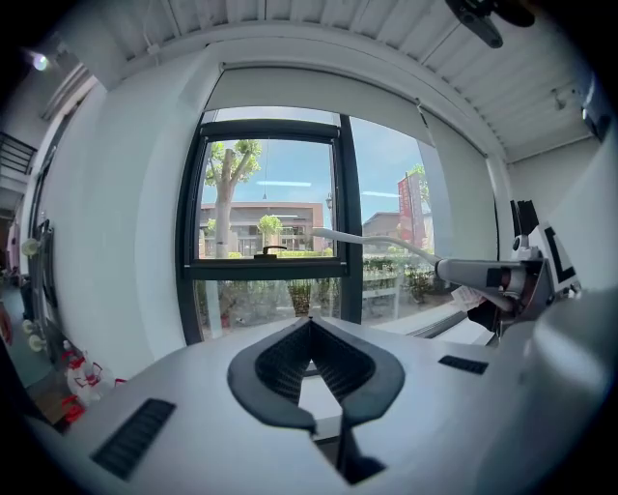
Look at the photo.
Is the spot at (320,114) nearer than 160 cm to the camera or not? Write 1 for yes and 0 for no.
1
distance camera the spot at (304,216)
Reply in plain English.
I'd estimate 85.8 cm.
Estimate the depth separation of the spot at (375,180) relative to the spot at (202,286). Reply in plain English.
Just about 20.9 cm.
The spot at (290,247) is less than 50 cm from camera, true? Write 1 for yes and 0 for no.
0
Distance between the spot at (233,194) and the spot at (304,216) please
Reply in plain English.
Roughly 44.5 cm.
